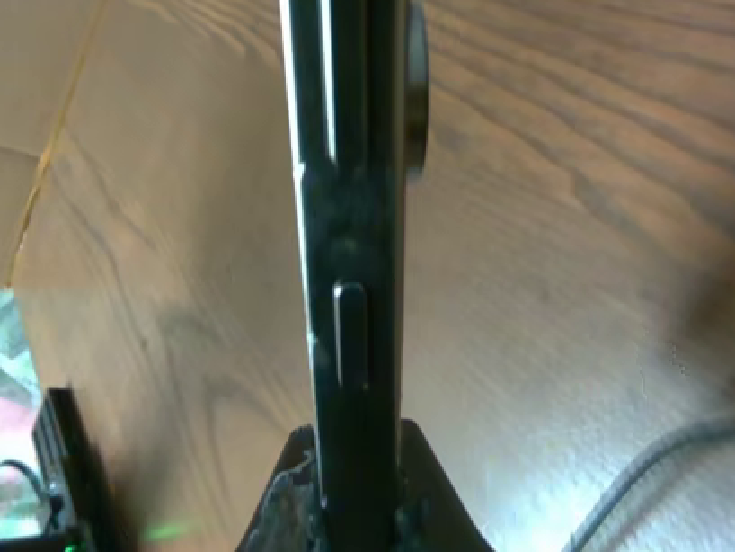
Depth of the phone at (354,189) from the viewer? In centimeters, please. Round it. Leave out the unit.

6

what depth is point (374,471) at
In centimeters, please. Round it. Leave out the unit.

7

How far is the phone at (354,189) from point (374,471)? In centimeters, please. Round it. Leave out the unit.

3

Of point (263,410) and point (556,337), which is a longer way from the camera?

point (263,410)

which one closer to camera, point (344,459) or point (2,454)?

point (344,459)

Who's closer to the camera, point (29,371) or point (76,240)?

point (76,240)

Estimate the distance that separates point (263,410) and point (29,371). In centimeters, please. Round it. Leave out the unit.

80

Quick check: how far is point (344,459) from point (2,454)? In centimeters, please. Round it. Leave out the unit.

117

